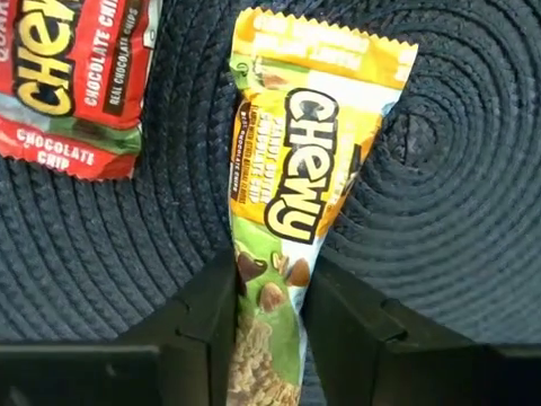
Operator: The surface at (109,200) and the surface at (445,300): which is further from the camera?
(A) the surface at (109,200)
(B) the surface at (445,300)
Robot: B
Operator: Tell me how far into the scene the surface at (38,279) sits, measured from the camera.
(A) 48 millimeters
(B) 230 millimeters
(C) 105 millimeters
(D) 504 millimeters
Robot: C
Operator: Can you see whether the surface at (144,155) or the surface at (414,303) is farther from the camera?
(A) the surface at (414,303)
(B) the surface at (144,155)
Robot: A
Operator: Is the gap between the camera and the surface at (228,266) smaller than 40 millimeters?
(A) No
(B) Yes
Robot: A
